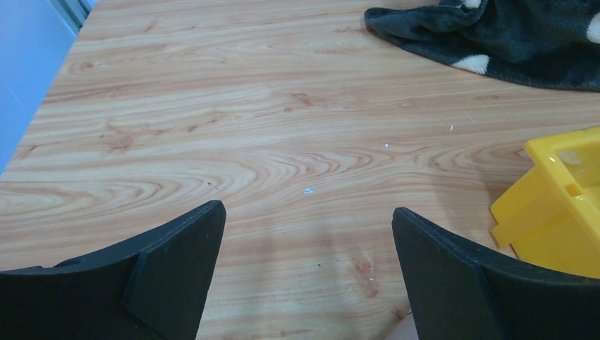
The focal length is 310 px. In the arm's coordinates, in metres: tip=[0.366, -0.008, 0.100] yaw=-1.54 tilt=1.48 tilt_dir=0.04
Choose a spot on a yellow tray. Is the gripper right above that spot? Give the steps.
Yellow tray: at (546, 210)
Where the gripper would land: (314, 267)
Gap right in the picture ≈ 0.134 m
Gap up in the picture ≈ 0.014 m
Picture right, in the arm's axes = (cos(yaw), sin(yaw)) = (cos(-1.54), sin(-1.54)) = (0.031, -1.000)
Picture up, in the arm's axes = (-sin(yaw), cos(yaw)) = (1.000, 0.031)
Move = gap right × picture right + gap up × picture up = 0.134 × (0.031, -1.000) + 0.014 × (1.000, 0.031) = (0.018, -0.134) m
New position = tip + move = (0.366, -0.008) + (0.018, -0.134) = (0.384, -0.142) m
Length of the move = √(0.018² + (-0.134)²) = 0.135 m
Lined up (within 0.02 m)? 0.135 ≥ 0.02, so no
